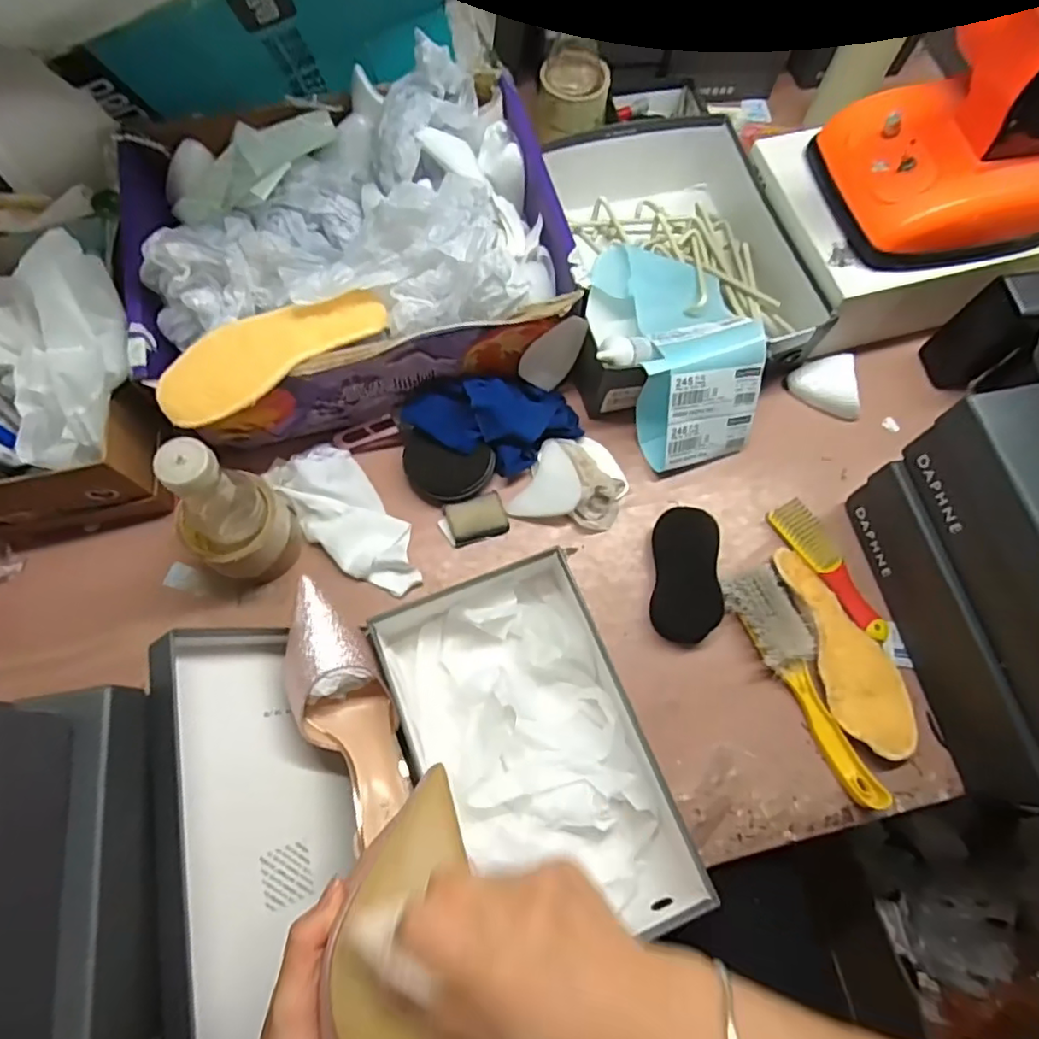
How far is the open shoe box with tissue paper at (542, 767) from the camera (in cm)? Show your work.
Edge pixels: (485, 574), (648, 938)
Physical size across the view ≈ 34.2 cm
Size in the image = √((648 - 485)² + (938 - 574)²) = 399 px
Focal length ≈ 610 px
Depth = focal length · physical size / size in the image = 610 · 34.2 / 399 = 52.3 cm
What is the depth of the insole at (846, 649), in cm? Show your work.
Edge pixels: (795, 553), (876, 755)
Physical size across the view ≈ 20.7 cm
Size in the image = √((876 - 795)² + (755 - 553)²) = 218 px
Depth = focal length · physical size / size in the image = 610 · 20.7 / 218 = 57.9 cm
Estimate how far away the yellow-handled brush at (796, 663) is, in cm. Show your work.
Edge pixels: (740, 572), (880, 811)
Physical size across the view ≈ 25.6 cm
Size in the image = √((880 - 740)² + (811 - 572)²) = 277 px
Depth = focal length · physical size / size in the image = 610 · 25.6 / 277 = 56.4 cm
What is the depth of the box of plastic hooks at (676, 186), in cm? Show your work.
Edge pixels: (571, 137), (629, 408)
Physical size across the view ≈ 31.3 cm
Size in the image = √((629 - 571)² + (408 - 137)²) = 277 px
Depth = focal length · physical size / size in the image = 610 · 31.3 / 277 = 68.9 cm
